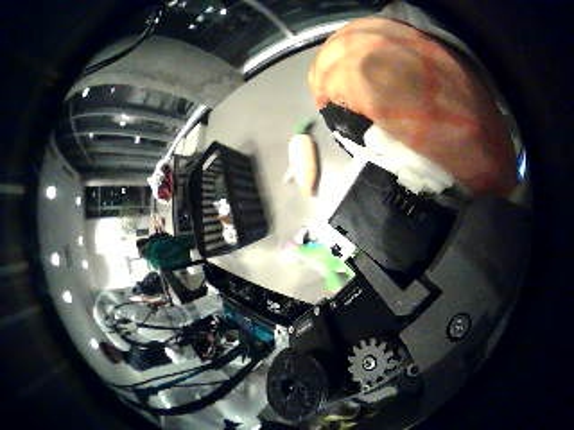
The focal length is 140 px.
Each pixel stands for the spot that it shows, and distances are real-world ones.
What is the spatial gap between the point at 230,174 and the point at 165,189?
1.471m

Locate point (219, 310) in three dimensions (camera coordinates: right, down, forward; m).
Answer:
(-0.331, 0.501, 0.547)

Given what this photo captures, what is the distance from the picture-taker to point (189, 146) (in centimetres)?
177.7

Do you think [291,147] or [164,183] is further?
[164,183]

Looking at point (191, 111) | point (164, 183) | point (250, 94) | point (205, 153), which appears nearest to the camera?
point (205, 153)

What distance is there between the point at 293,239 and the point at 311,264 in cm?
10.6

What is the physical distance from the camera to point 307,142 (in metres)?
0.305

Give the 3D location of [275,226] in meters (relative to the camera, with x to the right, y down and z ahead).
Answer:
(-0.031, 0.046, 0.429)

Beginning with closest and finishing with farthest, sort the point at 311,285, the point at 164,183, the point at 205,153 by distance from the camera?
the point at 311,285, the point at 205,153, the point at 164,183

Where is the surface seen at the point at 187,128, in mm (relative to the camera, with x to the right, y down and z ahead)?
(-1895, -1639, 1982)

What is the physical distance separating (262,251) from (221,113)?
75.1 centimetres

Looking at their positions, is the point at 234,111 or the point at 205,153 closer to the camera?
the point at 205,153

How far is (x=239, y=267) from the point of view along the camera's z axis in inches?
21.55

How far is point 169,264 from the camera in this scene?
1.524 m

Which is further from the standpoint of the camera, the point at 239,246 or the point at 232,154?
the point at 232,154

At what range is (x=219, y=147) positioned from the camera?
0.367 metres

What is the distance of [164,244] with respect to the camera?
60.71 inches

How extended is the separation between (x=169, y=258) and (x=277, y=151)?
221.6cm

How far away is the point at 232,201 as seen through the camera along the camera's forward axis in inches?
13.60

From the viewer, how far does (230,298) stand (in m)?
0.512

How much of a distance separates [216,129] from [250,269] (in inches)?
29.04

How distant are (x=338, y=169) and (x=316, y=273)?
28.5 centimetres

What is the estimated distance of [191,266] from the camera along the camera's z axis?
132.2cm
